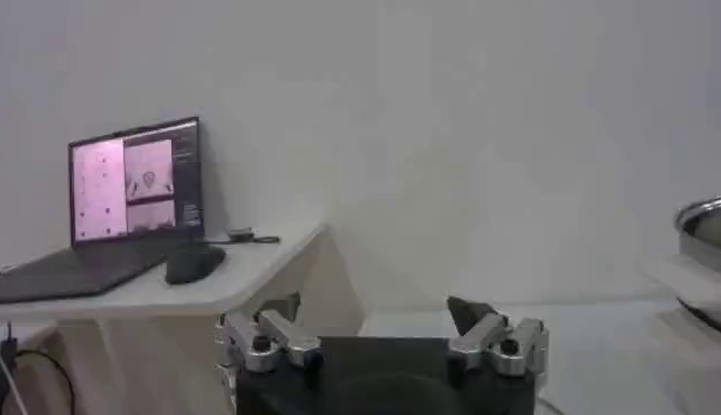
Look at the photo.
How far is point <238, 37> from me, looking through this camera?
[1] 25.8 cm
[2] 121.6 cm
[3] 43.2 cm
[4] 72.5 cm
[4] 72.5 cm
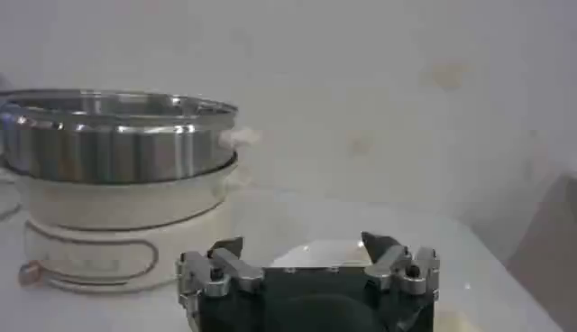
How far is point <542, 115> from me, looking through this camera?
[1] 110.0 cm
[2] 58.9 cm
[2] 58.9 cm
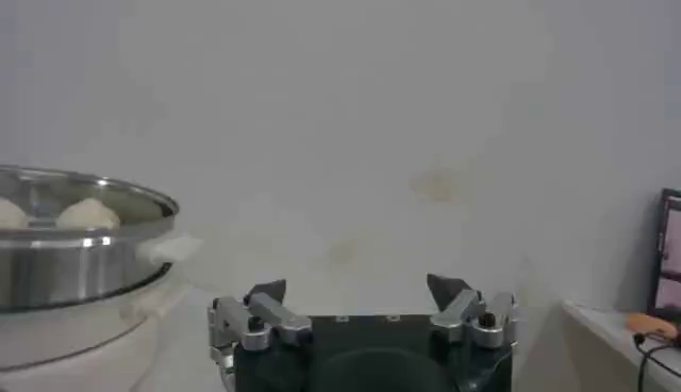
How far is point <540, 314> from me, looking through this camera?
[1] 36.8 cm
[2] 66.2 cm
[2] 66.2 cm
